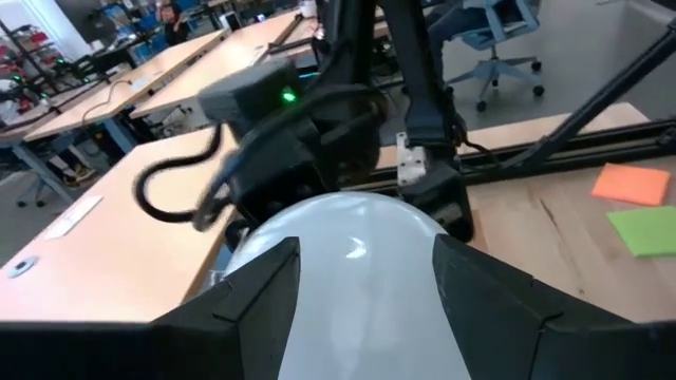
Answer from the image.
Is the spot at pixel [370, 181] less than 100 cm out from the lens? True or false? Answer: true
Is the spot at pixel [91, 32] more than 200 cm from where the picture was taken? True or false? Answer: true
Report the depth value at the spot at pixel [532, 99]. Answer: Looks like 207.7 cm.
